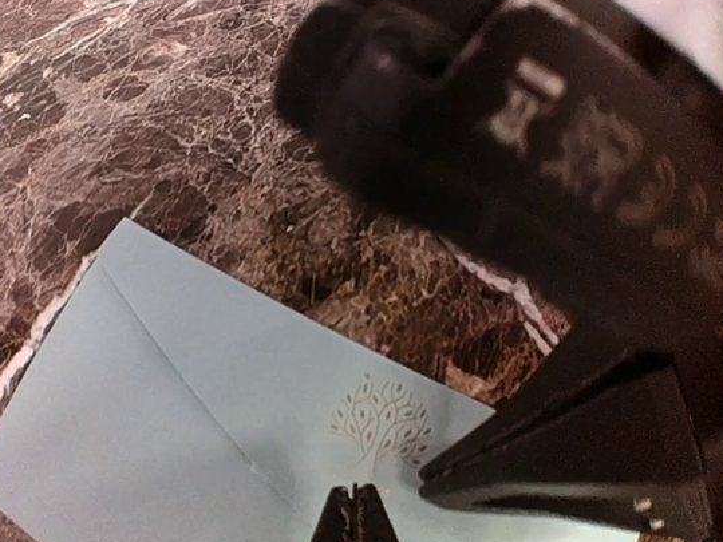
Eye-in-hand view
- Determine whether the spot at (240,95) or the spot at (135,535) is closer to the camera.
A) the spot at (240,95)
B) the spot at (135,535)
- B)
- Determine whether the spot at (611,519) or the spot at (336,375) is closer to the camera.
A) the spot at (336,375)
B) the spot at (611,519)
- B)
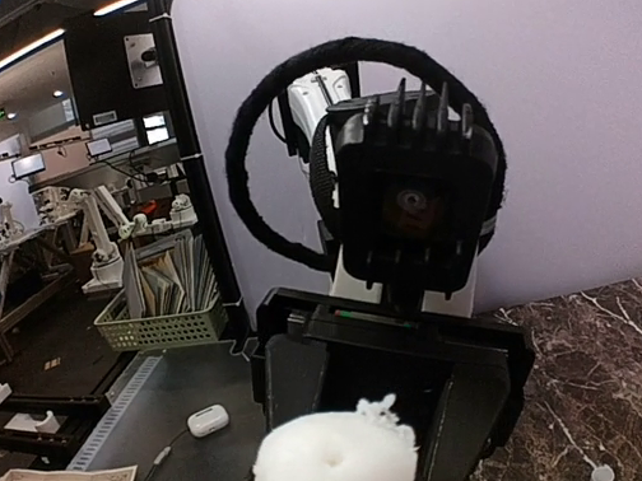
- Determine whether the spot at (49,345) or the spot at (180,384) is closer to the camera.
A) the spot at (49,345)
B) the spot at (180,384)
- B)
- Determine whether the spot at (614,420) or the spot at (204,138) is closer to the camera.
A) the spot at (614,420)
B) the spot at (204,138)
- A)
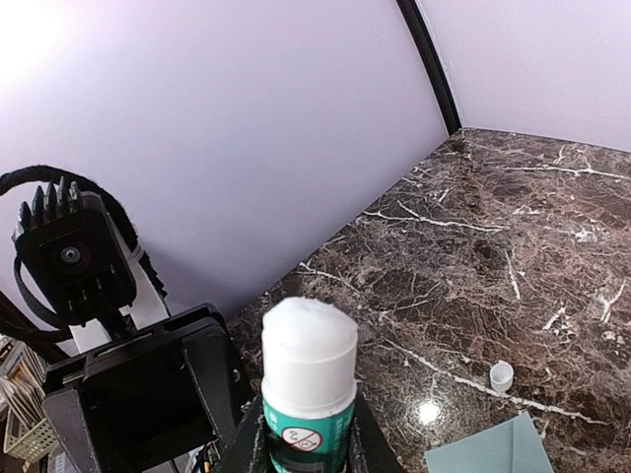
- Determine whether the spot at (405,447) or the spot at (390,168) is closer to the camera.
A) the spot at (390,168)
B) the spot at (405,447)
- B)
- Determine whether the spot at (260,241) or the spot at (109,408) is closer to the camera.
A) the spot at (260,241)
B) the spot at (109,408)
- B)
